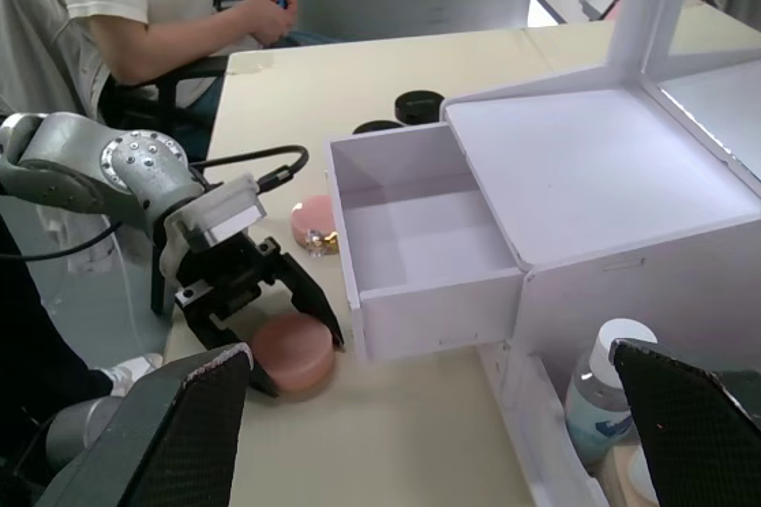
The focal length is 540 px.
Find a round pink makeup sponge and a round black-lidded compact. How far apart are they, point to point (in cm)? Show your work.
Round pink makeup sponge: pixel (292, 345), depth ≈ 35.4 cm
Round black-lidded compact: pixel (419, 106), depth ≈ 54.1 cm
Offset in the image plane ≈ 24.7 cm
Depth offset = 54.1 - 35.4 = 18.7 cm
Distance = sqrt(offset in the image plane^2 + depth offset^2) = sqrt(24.7^2 + 18.7^2) = 31.0 cm
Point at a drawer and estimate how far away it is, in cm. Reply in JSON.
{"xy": [437, 240], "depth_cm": 32.0}
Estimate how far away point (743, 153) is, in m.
0.277
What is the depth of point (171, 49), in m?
0.915
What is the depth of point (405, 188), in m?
0.356
